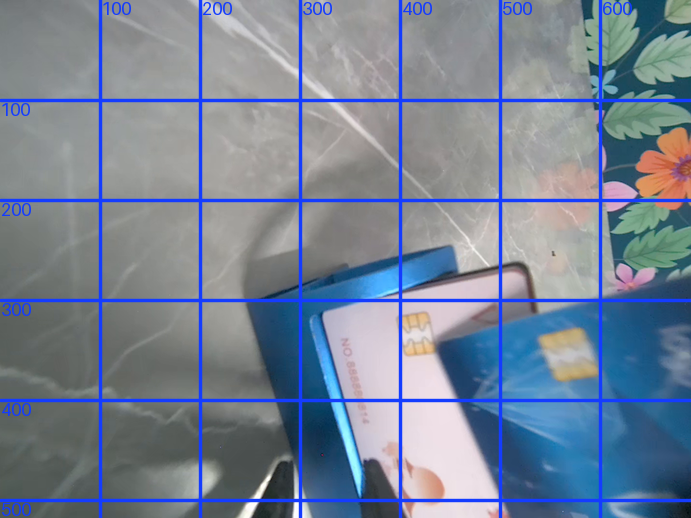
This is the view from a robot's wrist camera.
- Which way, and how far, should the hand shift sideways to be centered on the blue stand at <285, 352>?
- From here, 12 mm left.
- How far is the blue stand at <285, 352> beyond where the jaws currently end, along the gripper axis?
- 17 mm.
